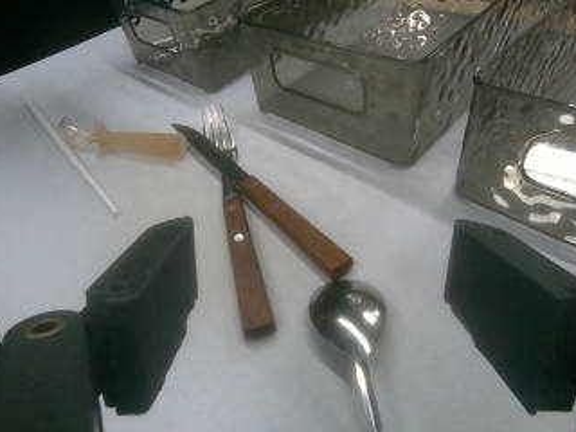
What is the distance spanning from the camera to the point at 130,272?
7.4 centimetres

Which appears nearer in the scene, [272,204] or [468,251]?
[468,251]

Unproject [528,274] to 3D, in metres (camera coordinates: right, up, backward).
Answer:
(0.044, -0.011, -0.072)

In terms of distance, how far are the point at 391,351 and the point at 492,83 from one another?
0.149 meters

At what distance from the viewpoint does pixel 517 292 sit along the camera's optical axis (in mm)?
74

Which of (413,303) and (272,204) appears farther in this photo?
(272,204)

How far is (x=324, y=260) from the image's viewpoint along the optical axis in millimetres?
211

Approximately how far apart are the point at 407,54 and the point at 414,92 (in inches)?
6.98

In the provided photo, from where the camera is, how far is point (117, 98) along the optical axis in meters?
0.393

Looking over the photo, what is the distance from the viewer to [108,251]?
9.83 inches

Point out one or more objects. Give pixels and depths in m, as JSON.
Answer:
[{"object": "steel spoon", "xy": [350, 315], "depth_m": 0.187}]

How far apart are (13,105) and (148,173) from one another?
0.230 meters

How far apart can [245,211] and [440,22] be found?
32.5cm

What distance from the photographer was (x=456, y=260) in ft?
0.310

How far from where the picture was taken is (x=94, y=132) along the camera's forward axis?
324 mm

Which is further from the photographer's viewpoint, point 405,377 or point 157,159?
point 157,159

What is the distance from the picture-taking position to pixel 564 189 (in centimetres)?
19.9

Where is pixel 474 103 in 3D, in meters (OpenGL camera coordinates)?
(0.095, 0.057, -0.199)
